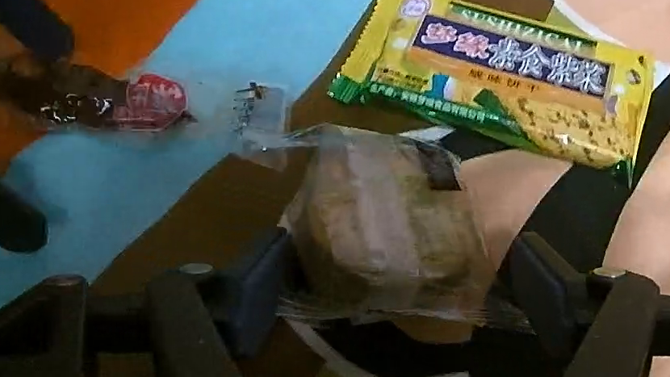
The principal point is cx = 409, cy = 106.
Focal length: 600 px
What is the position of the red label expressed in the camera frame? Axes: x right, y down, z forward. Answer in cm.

-8.5, 0.0, 19.5

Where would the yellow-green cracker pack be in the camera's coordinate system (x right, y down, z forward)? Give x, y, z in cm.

3.3, -0.9, 21.0

